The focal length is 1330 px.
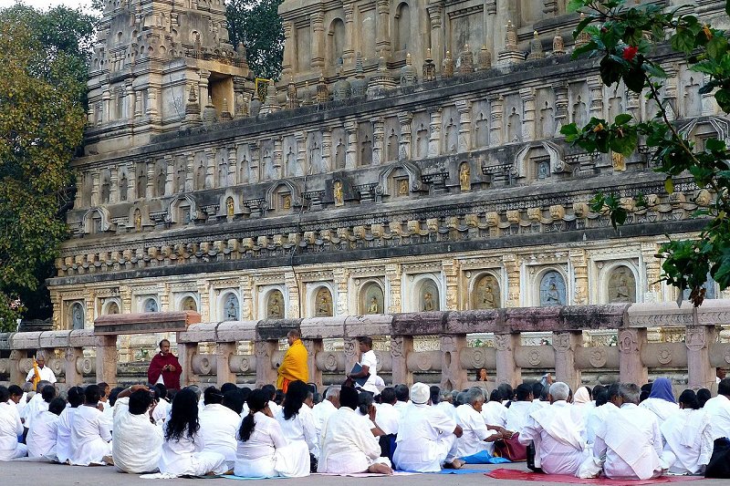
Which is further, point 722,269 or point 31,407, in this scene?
point 31,407

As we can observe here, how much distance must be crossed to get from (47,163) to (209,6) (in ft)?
29.9

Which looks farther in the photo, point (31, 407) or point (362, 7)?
point (362, 7)

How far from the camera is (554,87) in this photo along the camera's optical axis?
3738 cm

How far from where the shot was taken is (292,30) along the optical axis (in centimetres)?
5347

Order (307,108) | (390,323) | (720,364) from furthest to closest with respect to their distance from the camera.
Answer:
(307,108), (390,323), (720,364)

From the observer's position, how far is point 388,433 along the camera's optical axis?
65.2 ft

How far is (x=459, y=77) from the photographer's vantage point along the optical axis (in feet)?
131

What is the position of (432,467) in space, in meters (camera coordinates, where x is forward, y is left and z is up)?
(18.78, -0.96, -3.16)

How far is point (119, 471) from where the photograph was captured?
758 inches

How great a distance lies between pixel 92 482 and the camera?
1738cm

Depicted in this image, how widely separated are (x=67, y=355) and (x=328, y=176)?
37.3 ft

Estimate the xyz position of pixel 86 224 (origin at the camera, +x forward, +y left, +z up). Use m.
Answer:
(50.50, 10.55, 0.69)

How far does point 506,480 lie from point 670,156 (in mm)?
7566

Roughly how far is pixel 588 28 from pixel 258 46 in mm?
56887

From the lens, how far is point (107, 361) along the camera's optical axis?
1347 inches

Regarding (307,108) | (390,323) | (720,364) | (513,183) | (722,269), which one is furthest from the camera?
(307,108)

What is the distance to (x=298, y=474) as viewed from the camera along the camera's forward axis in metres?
18.0

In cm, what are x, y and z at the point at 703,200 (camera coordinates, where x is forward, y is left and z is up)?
(3173, -806, 102)

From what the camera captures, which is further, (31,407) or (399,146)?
(399,146)

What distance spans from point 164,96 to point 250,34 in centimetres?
1662

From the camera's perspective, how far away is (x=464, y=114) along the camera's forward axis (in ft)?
130

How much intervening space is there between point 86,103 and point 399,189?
64.8ft
